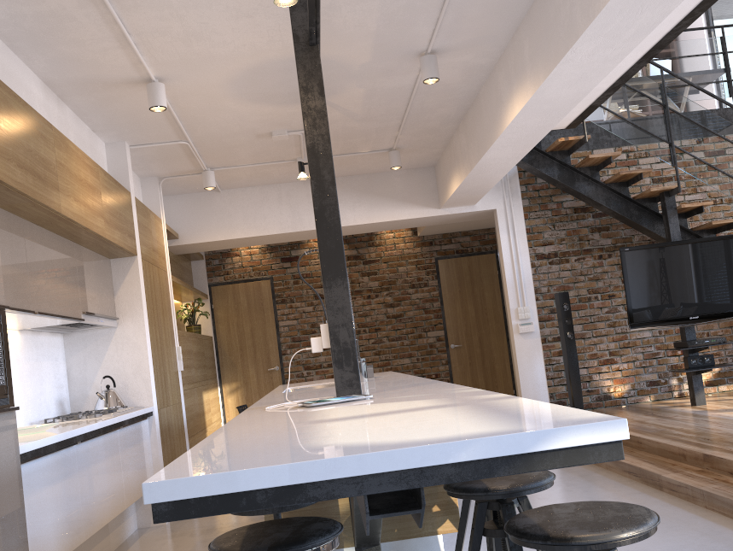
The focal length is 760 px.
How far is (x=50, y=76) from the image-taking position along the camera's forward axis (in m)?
4.40

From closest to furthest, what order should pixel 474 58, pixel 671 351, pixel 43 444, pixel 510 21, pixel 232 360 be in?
pixel 43 444 → pixel 510 21 → pixel 474 58 → pixel 671 351 → pixel 232 360

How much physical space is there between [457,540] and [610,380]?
5239 mm

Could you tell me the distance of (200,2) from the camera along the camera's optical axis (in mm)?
3767

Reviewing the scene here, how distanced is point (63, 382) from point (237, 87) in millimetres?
2454

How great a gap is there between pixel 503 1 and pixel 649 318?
3.73 meters

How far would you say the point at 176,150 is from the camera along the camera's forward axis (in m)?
6.15

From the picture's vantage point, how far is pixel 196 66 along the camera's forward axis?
4.52 metres

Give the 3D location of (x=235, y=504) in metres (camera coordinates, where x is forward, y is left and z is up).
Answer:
(1.24, 0.22, -0.38)

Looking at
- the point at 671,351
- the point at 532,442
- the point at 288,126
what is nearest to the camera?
the point at 532,442

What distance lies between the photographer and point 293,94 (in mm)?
5200

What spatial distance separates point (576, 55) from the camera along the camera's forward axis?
388 cm

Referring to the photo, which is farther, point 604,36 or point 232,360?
point 232,360

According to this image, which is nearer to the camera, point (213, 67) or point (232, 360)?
point (213, 67)

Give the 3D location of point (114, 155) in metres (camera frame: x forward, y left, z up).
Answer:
(5.73, 1.90, 0.90)

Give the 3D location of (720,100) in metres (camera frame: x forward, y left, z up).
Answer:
(7.02, -3.25, 1.60)

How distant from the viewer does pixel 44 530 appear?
333 centimetres

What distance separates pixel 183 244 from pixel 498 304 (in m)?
4.03

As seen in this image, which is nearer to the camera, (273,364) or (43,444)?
(43,444)

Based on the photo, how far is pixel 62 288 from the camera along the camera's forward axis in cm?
447

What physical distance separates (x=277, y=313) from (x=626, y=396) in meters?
4.16

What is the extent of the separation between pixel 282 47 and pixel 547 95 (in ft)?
5.12

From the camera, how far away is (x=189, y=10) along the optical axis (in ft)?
12.6
